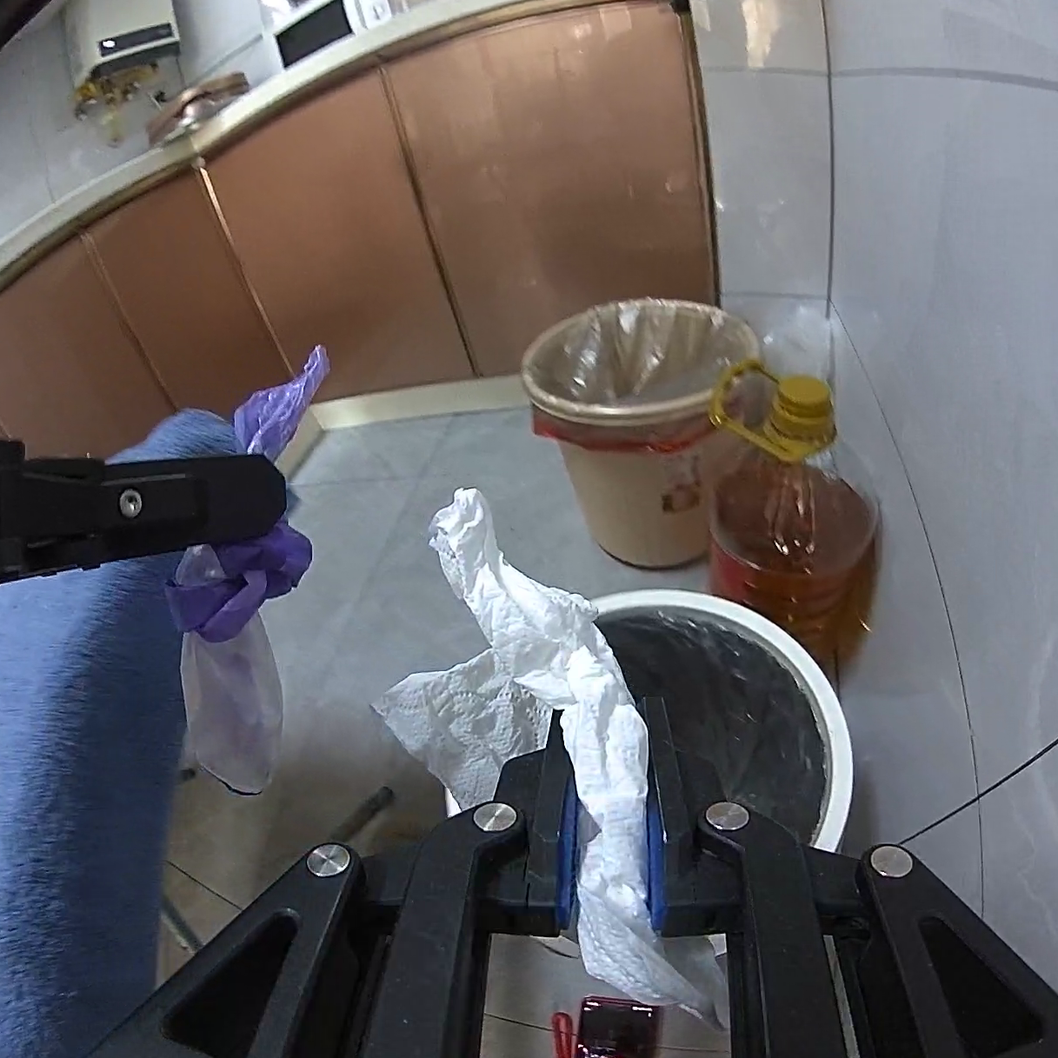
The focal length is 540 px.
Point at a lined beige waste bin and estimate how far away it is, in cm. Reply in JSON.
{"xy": [618, 381], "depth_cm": 67.0}
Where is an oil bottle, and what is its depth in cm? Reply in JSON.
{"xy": [792, 514], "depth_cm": 43.5}
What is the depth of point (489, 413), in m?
1.04
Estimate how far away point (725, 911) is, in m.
0.06
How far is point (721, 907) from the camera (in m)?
0.06
